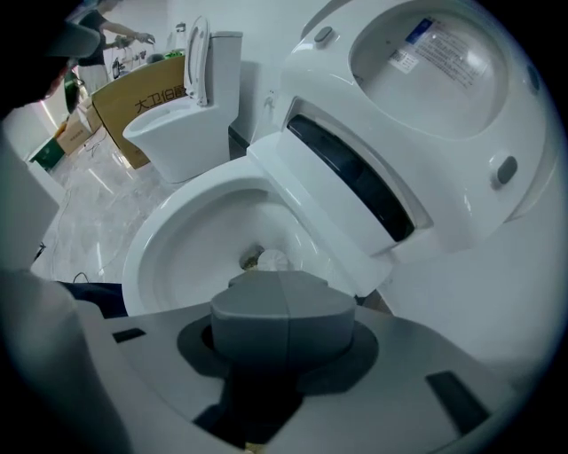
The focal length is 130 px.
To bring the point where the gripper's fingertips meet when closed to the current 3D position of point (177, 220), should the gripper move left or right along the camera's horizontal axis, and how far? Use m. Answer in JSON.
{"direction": "left", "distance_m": 0.204}

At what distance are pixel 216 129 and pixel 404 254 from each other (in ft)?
2.797

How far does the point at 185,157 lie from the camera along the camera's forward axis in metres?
0.577

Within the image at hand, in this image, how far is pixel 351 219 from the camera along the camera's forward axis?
0.669 feet

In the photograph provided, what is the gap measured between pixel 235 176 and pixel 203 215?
13.1 centimetres

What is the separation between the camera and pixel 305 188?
0.244 m

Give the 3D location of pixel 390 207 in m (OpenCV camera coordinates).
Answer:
(0.167, -0.034, 0.168)

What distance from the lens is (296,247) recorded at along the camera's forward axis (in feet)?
1.243

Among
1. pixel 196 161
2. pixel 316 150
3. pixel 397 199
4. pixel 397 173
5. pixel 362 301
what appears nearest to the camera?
pixel 397 173

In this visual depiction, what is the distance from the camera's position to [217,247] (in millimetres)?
380

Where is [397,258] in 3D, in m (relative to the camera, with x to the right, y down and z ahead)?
(0.195, 0.049, 0.180)

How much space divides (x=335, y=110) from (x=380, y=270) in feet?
0.891

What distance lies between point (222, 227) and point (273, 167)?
0.225 m

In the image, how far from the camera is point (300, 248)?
1.211ft

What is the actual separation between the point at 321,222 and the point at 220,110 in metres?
0.692

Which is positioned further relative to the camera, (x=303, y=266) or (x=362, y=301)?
(x=362, y=301)

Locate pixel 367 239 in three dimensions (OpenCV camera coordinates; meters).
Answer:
(0.143, 0.017, 0.197)

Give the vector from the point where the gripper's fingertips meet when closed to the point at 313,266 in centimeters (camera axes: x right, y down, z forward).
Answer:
(8.8, 3.8, 21.2)

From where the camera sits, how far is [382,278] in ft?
0.664

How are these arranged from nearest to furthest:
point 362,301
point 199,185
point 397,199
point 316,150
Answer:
point 397,199 < point 316,150 < point 199,185 < point 362,301

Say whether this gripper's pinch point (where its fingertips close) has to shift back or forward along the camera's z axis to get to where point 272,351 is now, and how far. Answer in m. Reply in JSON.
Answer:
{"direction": "back", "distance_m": 0.054}

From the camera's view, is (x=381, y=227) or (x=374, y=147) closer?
(x=374, y=147)

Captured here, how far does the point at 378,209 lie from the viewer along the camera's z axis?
0.573 ft

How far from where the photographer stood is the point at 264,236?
0.435m

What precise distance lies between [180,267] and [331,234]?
0.352 meters

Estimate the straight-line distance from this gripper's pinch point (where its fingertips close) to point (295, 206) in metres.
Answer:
0.180

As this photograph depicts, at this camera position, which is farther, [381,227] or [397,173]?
[381,227]
